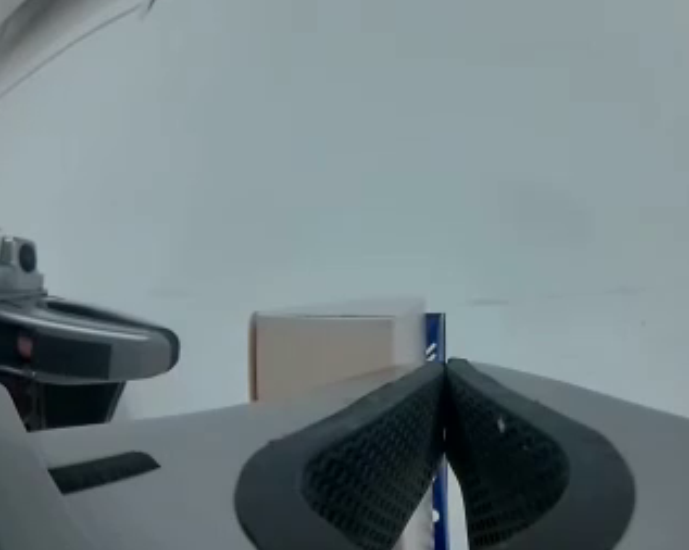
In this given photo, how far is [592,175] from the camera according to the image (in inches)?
19.56

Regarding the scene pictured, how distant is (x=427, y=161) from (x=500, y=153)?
15.3 cm

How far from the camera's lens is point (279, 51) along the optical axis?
2.488ft

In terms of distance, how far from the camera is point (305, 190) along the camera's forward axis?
0.71 meters

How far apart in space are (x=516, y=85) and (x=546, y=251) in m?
0.37

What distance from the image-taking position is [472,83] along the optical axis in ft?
1.92

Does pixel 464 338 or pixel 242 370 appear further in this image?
pixel 242 370

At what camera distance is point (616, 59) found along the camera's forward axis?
0.46 m

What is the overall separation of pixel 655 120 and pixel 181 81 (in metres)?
1.27

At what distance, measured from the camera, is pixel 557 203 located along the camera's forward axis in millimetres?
524

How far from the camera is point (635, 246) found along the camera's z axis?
0.47 meters

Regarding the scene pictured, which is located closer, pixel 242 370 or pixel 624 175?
pixel 624 175

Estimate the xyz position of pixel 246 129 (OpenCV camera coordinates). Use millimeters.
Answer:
(-254, -345, 771)

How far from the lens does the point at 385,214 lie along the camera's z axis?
645 mm

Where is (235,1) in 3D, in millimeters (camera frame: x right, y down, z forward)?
(-403, -832, 839)

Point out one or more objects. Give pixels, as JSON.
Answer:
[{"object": "folder", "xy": [324, 357]}]

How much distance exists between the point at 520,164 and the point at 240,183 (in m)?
0.63
